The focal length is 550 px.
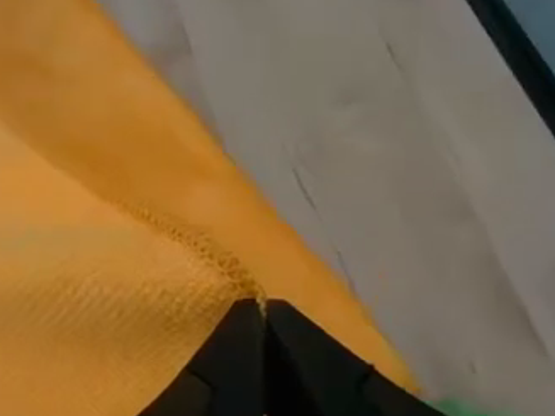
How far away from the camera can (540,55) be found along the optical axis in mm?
286

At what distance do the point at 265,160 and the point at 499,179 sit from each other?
99 millimetres

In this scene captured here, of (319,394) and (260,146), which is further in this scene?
(260,146)

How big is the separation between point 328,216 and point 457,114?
85mm

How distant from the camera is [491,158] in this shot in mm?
246

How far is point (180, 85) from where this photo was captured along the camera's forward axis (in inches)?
9.32

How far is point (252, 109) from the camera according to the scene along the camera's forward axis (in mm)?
236

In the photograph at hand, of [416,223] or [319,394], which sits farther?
[416,223]

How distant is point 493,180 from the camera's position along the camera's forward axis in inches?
9.45

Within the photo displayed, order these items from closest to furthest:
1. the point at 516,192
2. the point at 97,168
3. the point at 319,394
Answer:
the point at 319,394 → the point at 97,168 → the point at 516,192

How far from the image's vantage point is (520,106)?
26.6 centimetres

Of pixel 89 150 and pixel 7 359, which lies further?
pixel 89 150

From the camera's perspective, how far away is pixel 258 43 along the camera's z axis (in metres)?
0.256

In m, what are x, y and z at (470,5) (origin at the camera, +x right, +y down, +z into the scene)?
(0.097, -0.102, 0.295)

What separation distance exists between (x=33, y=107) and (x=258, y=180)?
96 millimetres

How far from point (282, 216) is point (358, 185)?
36 millimetres

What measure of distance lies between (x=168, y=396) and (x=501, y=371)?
0.165m

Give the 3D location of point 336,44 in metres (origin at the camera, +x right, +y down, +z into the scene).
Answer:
(0.027, -0.076, 0.264)

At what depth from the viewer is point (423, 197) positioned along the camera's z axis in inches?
9.02

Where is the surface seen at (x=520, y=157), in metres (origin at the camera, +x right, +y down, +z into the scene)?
(0.104, -0.022, 0.250)

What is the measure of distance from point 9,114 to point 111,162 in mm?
45

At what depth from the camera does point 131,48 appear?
0.784ft

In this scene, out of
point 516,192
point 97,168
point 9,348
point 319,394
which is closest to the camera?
point 319,394
